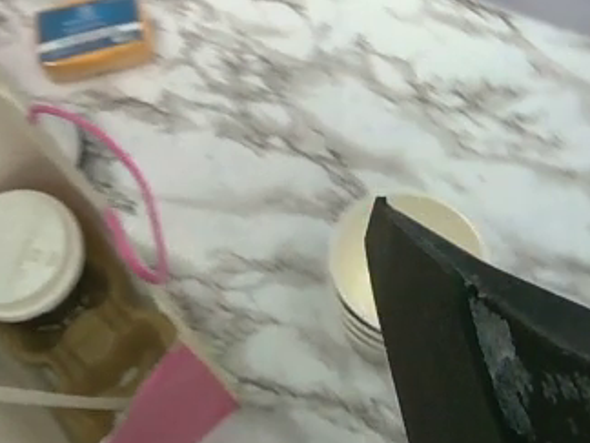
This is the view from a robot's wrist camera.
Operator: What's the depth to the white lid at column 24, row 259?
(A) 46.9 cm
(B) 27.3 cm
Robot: (A) 46.9 cm
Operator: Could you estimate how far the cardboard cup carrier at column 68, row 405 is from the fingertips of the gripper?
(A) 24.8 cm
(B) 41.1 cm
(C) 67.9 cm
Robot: (B) 41.1 cm
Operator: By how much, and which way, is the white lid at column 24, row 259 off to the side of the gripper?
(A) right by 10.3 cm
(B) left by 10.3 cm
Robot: (B) left by 10.3 cm
